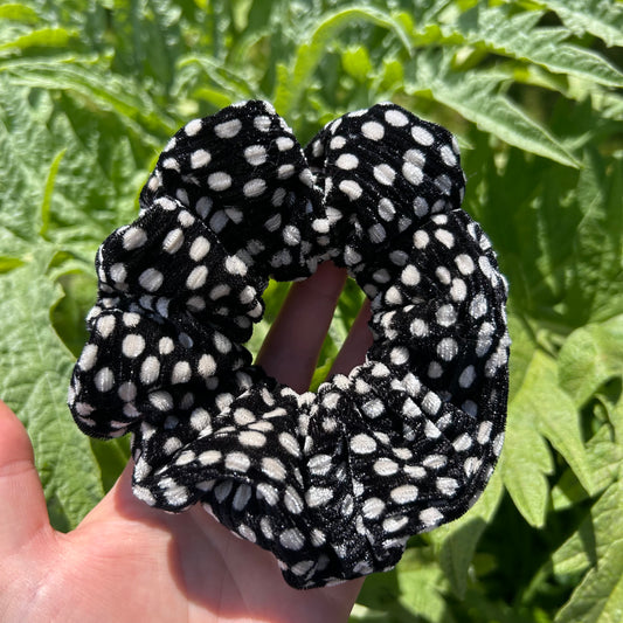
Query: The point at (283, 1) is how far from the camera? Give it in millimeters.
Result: Roughly 422 millimeters.
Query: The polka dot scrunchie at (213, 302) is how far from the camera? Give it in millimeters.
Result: Roughly 322 millimeters.
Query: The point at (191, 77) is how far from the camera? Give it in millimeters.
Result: Roughly 409 millimeters.
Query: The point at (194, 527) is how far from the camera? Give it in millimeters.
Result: Roughly 335 millimeters.
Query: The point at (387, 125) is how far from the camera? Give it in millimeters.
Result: Roughly 330 millimeters.
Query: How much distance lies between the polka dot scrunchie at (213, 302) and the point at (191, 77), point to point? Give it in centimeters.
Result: About 12.2 centimeters.
